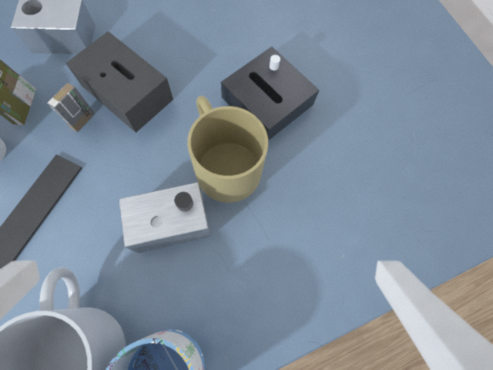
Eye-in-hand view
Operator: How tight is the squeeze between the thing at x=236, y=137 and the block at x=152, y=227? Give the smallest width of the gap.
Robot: ~0.004 m
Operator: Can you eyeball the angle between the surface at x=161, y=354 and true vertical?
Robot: ~90 deg
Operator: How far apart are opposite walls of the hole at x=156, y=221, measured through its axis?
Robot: ~0.012 m
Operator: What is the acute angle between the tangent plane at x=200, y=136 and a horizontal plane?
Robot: ~90 deg
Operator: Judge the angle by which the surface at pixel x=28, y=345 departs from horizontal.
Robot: ~90 deg
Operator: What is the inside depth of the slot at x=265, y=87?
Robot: ~0.020 m
